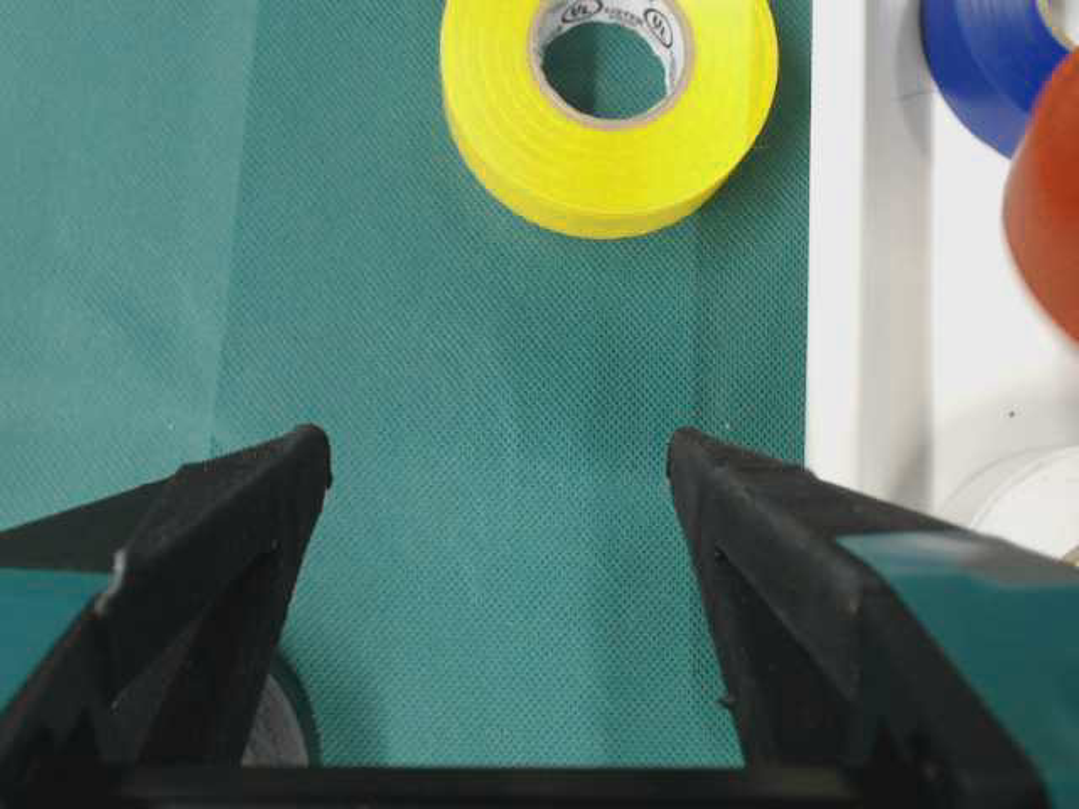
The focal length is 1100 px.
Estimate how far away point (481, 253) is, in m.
0.252
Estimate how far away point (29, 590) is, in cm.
8.9
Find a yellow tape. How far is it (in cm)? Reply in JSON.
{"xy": [594, 177], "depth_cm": 23.5}
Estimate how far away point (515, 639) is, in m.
0.242
